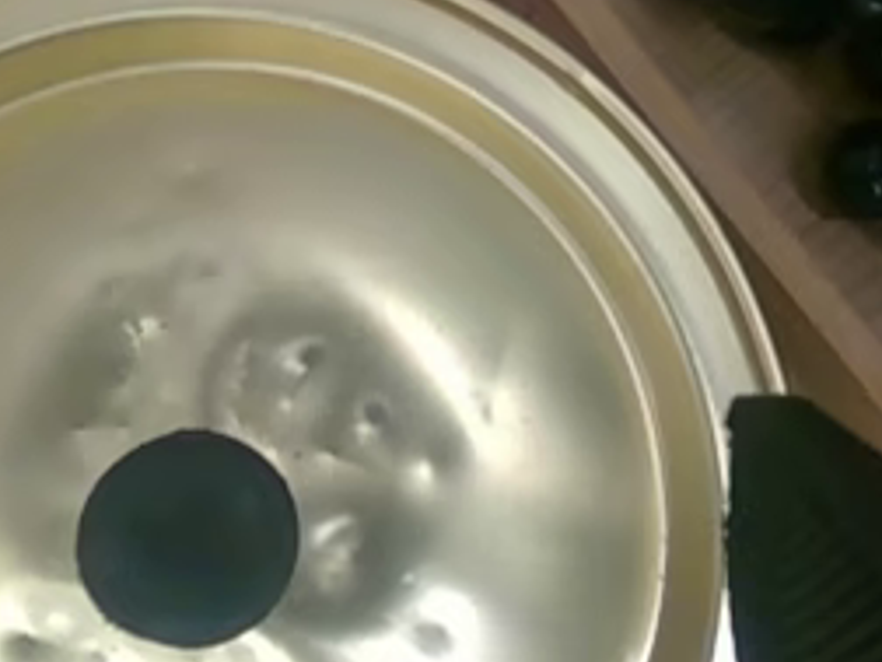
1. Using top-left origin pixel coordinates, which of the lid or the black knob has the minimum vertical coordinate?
the lid
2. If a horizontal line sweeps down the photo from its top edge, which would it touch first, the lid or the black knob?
the lid
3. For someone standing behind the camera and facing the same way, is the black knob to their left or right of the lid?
left
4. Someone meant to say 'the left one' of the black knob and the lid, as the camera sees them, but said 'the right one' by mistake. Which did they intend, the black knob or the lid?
the black knob
